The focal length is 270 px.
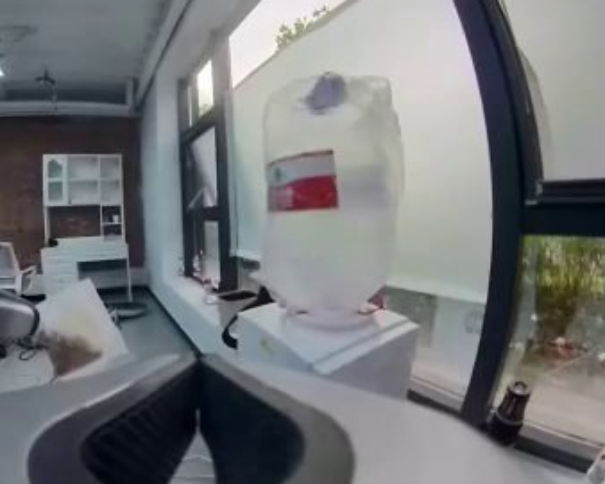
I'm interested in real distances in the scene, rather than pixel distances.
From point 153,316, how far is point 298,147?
263.1 cm

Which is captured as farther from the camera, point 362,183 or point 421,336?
point 421,336

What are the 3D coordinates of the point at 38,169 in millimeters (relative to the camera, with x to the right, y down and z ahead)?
(-3163, -888, 2175)

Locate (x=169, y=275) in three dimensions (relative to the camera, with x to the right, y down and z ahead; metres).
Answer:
(-1.358, 0.371, 2.567)

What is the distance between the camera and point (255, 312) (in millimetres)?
633

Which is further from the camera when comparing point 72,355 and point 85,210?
point 85,210

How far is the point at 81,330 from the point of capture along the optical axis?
0.14 meters

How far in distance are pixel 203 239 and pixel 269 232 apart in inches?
87.74

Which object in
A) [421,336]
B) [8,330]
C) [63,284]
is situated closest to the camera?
[8,330]

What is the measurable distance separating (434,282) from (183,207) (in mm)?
2399

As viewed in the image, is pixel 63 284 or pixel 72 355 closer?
pixel 72 355

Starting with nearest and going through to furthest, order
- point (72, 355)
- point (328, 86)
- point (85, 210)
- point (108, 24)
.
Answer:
point (72, 355) → point (328, 86) → point (108, 24) → point (85, 210)

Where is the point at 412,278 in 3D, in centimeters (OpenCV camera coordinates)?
(41.9, 13.8, 106.4)

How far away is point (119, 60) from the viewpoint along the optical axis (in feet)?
7.00

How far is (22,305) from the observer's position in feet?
0.36

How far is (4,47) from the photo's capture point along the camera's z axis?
44.66 inches

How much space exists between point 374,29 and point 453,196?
72.9cm

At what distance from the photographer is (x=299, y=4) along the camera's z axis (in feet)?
4.10

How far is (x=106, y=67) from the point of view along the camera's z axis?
2.18 m

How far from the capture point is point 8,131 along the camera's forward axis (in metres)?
1.83

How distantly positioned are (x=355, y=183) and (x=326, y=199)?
0.183 ft

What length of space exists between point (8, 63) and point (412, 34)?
3.63 metres

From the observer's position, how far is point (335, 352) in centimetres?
46.2
